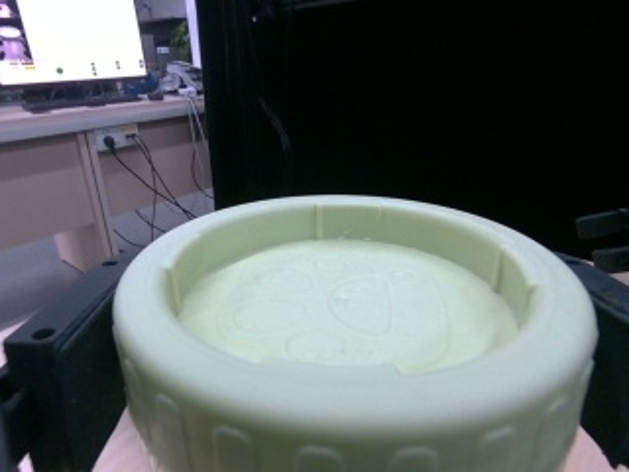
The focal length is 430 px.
<question>How far away from the viewer does the spot at (407, 179) sit? Use m.</question>
<answer>Its depth is about 1.295 meters.</answer>
<question>How far away from the viewer does the spot at (586, 225) sit? Use m.</question>
<answer>Its depth is about 0.490 meters.</answer>
<question>How far away from the viewer does the spot at (91, 423) sit? Use m.</question>
<answer>Its depth is about 0.070 meters.</answer>
